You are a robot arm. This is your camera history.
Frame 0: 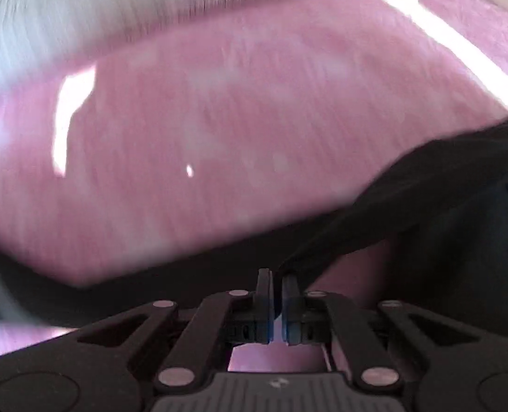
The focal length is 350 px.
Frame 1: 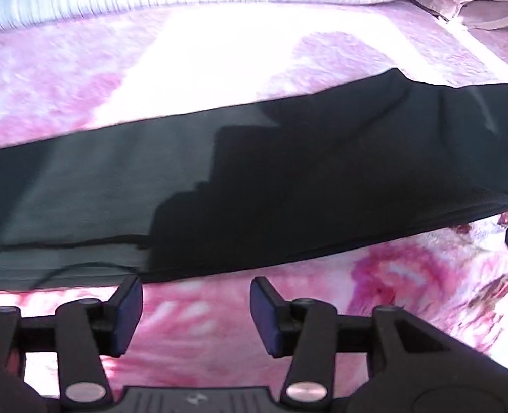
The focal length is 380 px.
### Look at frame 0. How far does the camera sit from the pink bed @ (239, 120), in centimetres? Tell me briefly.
I'd say 38.9 cm.

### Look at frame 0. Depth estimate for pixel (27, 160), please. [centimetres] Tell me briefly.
Roughly 35.4 cm from the viewpoint.

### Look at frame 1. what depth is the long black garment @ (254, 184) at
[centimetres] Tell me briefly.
Roughly 30.9 cm.

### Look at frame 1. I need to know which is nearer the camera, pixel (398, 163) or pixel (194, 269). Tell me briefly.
Pixel (194, 269) is closer.

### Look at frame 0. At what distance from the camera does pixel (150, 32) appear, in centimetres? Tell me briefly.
Roughly 50.9 cm.

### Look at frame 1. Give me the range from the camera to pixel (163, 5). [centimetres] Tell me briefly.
It's about 78.8 cm away.

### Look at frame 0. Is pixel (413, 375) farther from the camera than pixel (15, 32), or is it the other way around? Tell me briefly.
Pixel (15, 32), it's more distant.

